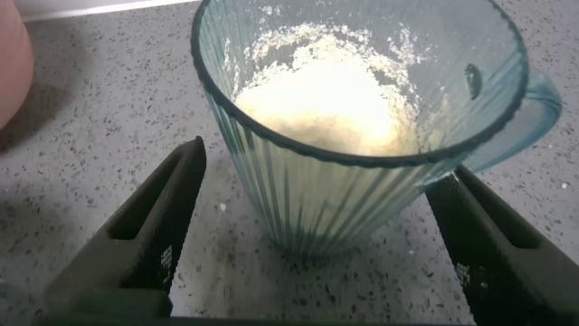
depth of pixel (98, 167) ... 6.8 inches
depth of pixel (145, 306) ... 2.4 inches
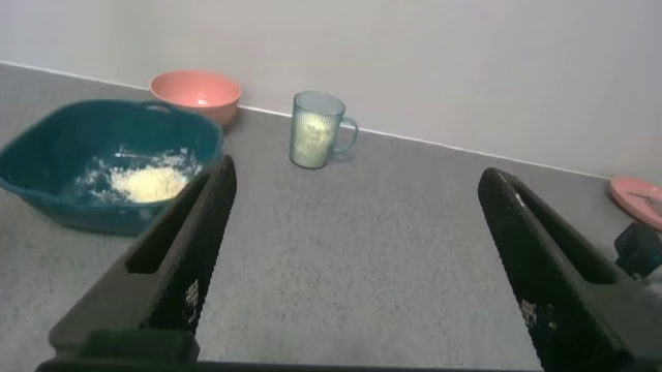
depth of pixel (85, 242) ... 14.9 inches
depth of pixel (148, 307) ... 2.7 inches
